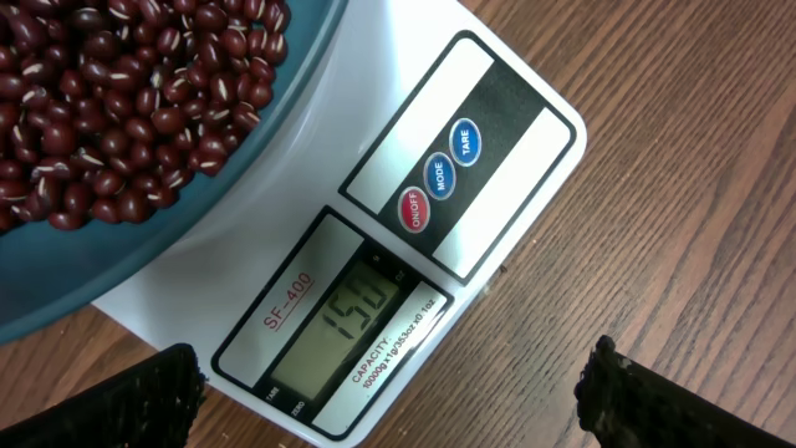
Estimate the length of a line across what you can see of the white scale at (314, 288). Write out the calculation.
Actual size ≈ 15.1 cm
Edges: (215, 387), (505, 45)
Size in the image = √((505 - 215)² + (387 - 45)²) = 448 px
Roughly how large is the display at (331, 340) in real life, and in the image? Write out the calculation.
Actual size ≈ 5.1 cm
Edges: (294, 390), (381, 275)
Size in the image = √((381 - 294)² + (390 - 275)²) = 144 px
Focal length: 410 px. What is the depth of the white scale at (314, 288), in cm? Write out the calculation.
Depth = focal length × actual size / size in the image = 410 × 15.1 / 448 = 13.8 cm
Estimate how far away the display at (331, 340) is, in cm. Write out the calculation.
Depth = focal length × actual size / size in the image = 410 × 5.1 / 144 = 14.5 cm
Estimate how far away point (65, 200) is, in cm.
9.8
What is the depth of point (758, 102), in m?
0.16
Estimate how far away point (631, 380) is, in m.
0.08
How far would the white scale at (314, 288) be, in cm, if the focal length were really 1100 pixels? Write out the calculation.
Depth = focal length × actual size / size in the image = 1100 × 15.1 / 448 = 37.1 cm
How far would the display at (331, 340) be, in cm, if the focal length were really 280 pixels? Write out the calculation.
Depth = focal length × actual size / size in the image = 280 × 5.1 / 144 = 9.9 cm
